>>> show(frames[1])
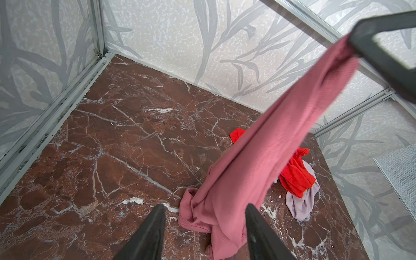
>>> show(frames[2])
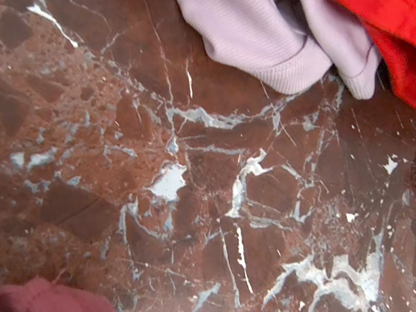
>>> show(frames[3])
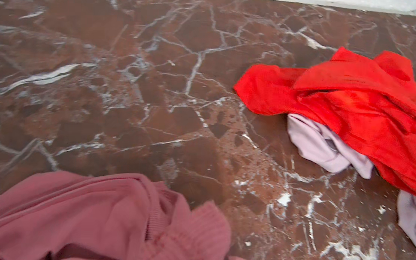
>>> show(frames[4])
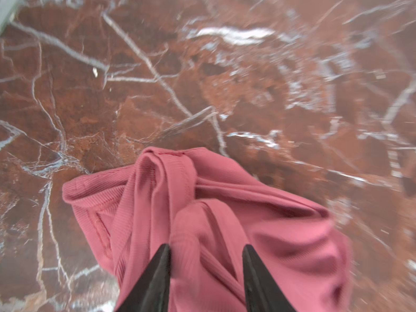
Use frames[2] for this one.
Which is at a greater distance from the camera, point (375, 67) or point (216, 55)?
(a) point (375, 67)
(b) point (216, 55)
a
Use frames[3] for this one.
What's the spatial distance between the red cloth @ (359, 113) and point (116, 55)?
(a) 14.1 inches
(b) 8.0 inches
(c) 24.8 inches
a
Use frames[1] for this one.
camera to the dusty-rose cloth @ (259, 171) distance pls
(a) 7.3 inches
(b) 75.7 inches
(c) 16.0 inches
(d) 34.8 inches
a
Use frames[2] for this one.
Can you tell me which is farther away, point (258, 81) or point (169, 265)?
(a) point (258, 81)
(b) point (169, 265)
a
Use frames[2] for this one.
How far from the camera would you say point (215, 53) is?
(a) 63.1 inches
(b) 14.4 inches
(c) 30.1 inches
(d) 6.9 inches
d
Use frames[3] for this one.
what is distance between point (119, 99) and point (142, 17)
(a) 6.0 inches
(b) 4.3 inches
a
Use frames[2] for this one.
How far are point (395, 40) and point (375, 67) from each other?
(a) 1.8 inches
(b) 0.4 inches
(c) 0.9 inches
c
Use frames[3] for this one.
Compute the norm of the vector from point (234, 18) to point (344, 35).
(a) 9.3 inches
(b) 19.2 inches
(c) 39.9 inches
a
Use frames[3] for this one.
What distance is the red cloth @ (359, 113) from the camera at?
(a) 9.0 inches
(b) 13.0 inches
b
